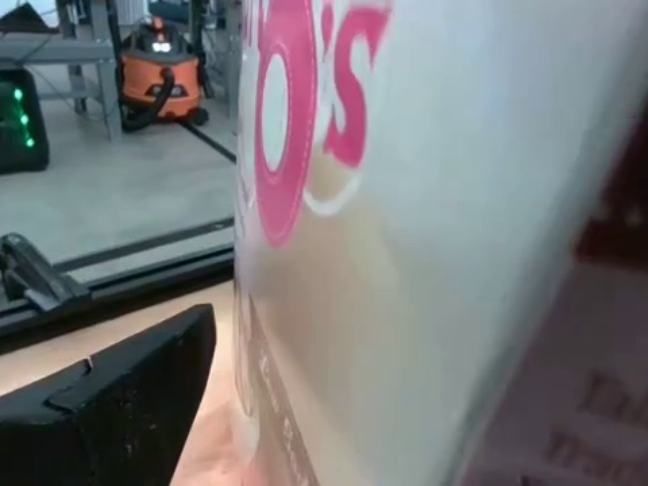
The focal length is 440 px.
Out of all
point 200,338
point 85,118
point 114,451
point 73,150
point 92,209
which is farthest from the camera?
point 85,118

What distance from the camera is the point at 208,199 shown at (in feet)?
7.628

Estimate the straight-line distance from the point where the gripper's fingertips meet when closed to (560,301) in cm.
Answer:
6.7

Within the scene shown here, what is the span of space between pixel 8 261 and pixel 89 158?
260.9 cm

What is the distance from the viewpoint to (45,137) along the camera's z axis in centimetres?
233.3

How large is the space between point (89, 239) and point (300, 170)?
6.797ft

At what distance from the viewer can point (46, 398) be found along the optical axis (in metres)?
0.062

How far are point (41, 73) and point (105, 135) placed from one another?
1.571ft

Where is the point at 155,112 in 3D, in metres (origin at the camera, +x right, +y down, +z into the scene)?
(-1.141, -0.886, 3.009)

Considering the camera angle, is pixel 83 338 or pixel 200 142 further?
pixel 200 142

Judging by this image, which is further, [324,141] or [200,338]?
[200,338]

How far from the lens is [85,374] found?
0.069 metres

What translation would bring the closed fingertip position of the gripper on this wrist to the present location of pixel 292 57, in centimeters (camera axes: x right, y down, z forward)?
(-1.9, -5.3, -3.1)

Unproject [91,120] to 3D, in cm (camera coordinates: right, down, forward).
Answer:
(-161.0, -84.6, 306.6)

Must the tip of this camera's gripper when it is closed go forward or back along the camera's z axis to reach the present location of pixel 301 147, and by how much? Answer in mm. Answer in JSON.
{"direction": "back", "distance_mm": 31}

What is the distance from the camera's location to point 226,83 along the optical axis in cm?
342.7

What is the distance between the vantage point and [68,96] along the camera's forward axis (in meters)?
2.782

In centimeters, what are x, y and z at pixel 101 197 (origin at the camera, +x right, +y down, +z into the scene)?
(-110.7, -22.6, 221.0)

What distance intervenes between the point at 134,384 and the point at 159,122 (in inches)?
135.00

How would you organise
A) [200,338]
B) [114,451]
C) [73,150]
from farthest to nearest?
1. [73,150]
2. [200,338]
3. [114,451]

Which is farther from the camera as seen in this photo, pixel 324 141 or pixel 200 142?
pixel 200 142

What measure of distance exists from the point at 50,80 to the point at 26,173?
2.695 ft

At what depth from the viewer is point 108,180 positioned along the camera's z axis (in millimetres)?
2375

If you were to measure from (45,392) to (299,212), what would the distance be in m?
0.049

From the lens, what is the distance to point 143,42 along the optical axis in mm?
2933

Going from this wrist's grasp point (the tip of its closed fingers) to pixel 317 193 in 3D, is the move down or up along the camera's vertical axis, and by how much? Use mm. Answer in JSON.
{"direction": "up", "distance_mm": 29}

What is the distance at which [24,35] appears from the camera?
237.4 cm
